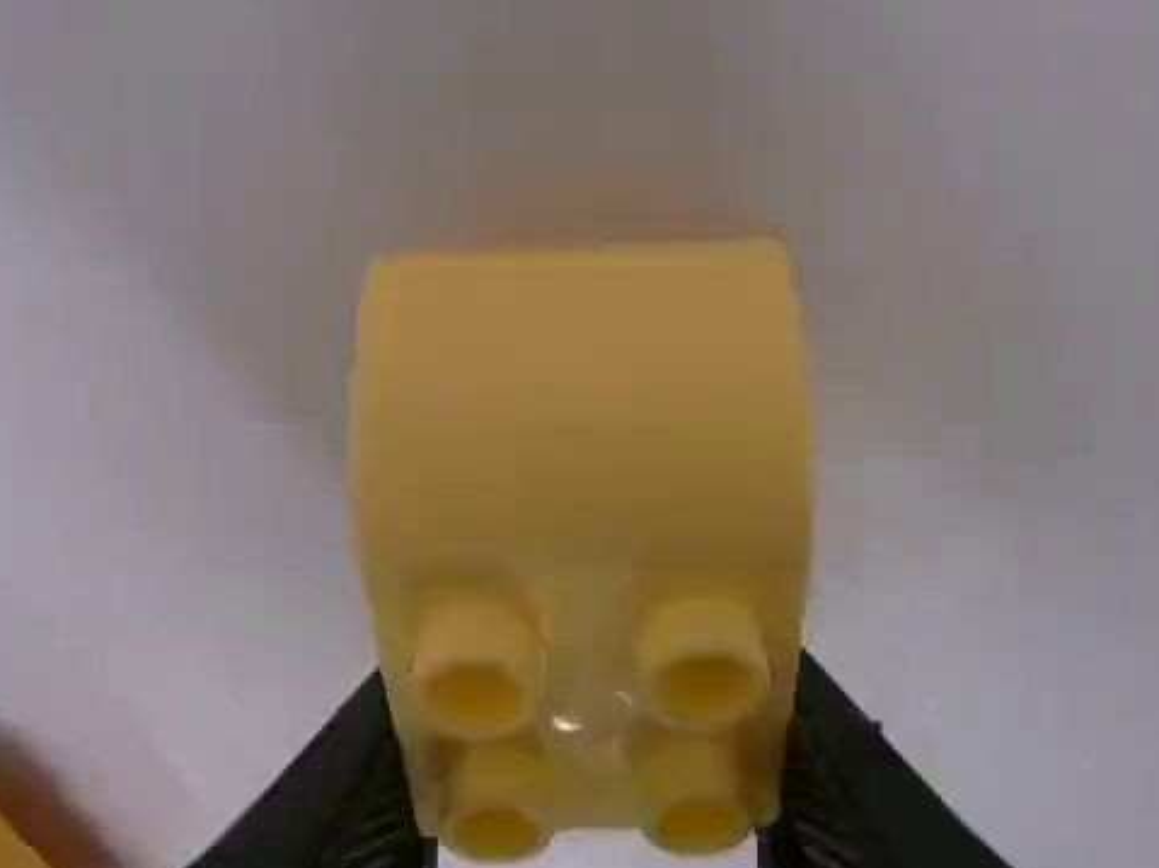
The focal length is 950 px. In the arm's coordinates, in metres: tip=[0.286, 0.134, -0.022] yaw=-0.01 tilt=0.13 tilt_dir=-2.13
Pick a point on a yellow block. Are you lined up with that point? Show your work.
Yellow block: at (586, 465)
Spot straight below the gripper: (602, 702)
Gap right in the image ~ 0.001 m
Gap up in the image ~ 0.039 m
Image right, in the arm's axes = (cos(yaw), sin(yaw)) = (cos(-0.01), sin(-0.01)) = (1.000, -0.010)
Image up, in the arm's axes = (-sin(yaw), cos(yaw)) = (0.010, 1.000)
Move = gap right * image right + gap up * image up = 0.001 * (1.000, -0.010) + 0.039 * (0.010, 1.000) = (0.001, 0.039) m
Goal = tip + move = (0.286, 0.134) + (0.001, 0.039) = (0.287, 0.173) m
Distance to move = sqrt(0.001**2 + 0.039**2) = 0.039 m
Lined up (within 0.02 m)? 0.039 >= 0.02, so no
